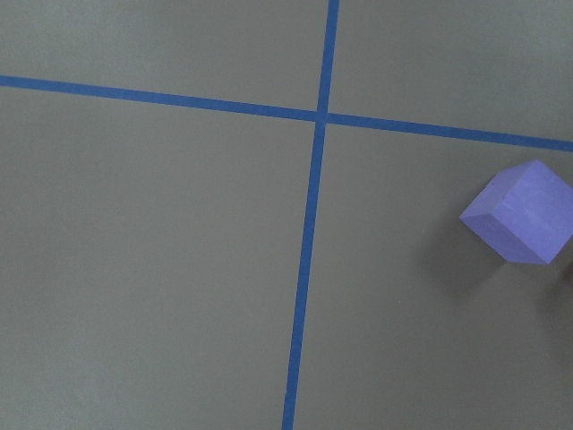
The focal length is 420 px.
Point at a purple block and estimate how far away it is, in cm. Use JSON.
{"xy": [522, 214], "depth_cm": 32.4}
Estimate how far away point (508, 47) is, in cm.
39.3
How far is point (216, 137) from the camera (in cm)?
38.4
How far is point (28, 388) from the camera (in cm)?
37.0
